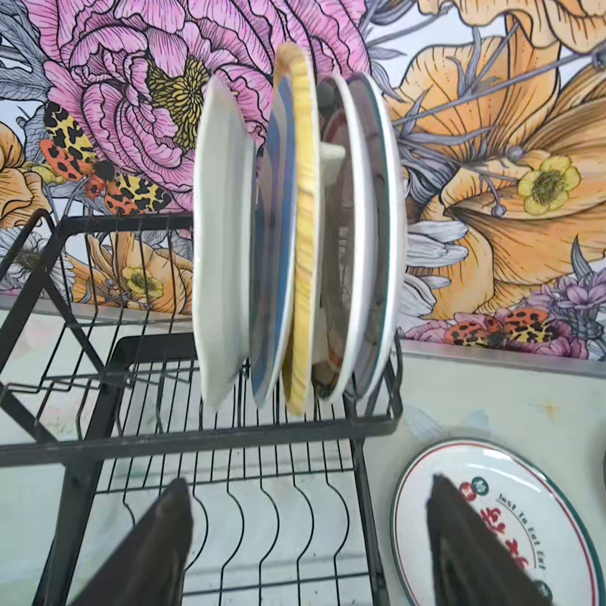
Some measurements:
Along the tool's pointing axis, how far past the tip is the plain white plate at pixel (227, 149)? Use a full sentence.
To be level with the plain white plate at pixel (227, 149), the gripper must still advance 13.7 cm.

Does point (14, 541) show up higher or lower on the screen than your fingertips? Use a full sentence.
In the 2D image, point (14, 541) appears lower than the fingertips.

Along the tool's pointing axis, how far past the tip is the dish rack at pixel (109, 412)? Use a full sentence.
To be level with the dish rack at pixel (109, 412), the gripper must still advance 28.1 cm.

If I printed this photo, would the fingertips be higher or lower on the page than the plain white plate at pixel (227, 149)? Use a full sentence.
In the photo, the fingertips appear lower than the plain white plate at pixel (227, 149).

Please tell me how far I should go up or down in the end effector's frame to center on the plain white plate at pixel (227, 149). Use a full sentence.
In the gripper frame, the vertical correction needed to align with the plain white plate at pixel (227, 149) is 5.0 cm up.

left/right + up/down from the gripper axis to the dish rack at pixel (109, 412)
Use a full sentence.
In the gripper frame, pointing the fingers straight at the dish rack at pixel (109, 412) calls for a shift of 22.5 cm left and 25.2 cm down.

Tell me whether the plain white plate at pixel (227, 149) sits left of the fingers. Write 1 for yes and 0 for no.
1

